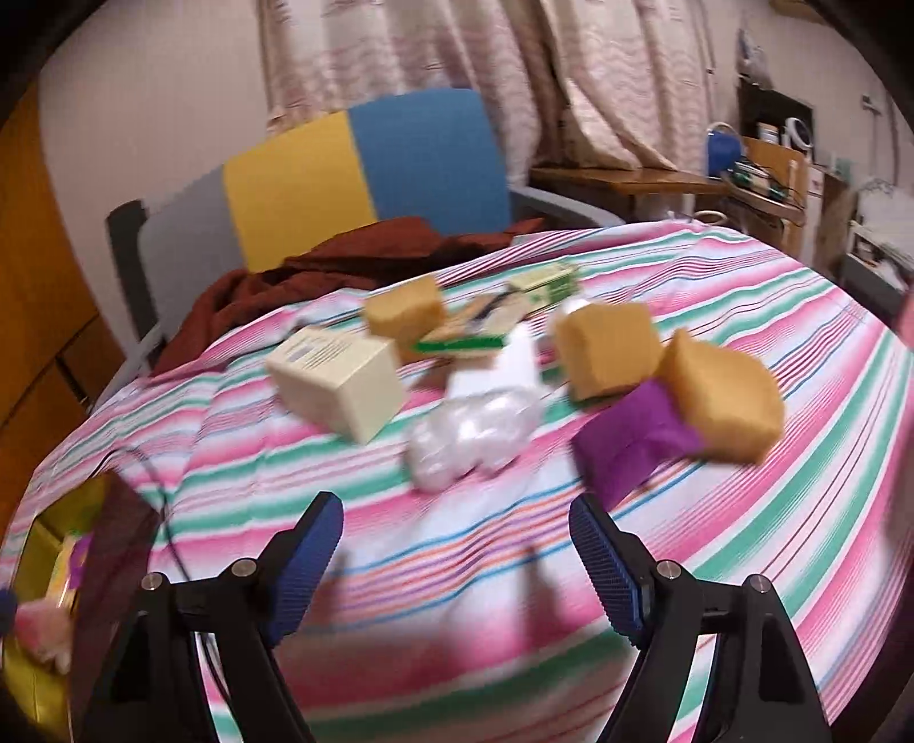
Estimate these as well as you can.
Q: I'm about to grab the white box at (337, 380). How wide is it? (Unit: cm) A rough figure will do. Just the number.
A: 7
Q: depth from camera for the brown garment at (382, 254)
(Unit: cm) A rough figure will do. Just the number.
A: 48
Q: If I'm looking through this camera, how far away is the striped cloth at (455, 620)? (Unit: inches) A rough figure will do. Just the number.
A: 5
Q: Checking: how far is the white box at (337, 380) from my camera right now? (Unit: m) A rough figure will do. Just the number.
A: 0.19
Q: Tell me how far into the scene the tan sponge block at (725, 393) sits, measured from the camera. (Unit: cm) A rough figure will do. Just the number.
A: 14
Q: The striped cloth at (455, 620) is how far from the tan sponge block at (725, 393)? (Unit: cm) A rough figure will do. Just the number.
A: 17
